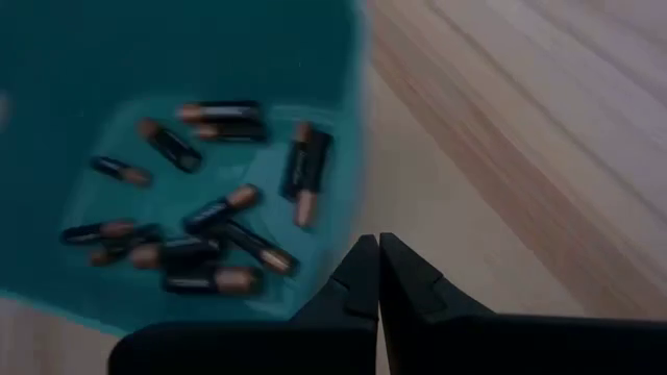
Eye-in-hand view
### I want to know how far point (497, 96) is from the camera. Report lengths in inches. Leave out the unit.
6.7

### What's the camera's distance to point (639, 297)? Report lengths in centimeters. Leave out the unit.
13.0

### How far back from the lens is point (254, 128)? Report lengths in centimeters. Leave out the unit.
18.8

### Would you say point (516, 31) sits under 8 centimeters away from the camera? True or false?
false

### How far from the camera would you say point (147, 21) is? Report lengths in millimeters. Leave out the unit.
175

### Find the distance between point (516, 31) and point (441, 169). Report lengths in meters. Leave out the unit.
0.088

